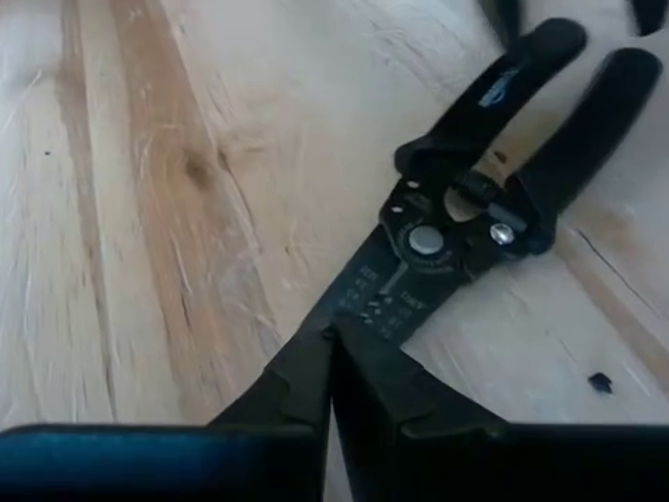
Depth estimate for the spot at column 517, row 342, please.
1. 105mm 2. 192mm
1.
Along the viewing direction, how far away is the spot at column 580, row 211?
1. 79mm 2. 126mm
2.
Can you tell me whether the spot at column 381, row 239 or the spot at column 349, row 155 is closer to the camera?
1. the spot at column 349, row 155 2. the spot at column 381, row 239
2.
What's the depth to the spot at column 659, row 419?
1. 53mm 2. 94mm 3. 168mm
2.
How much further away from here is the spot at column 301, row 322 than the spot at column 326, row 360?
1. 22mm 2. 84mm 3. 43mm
1.
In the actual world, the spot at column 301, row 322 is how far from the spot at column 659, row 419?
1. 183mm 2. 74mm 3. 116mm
2.
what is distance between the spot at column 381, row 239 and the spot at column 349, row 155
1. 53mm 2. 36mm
2.
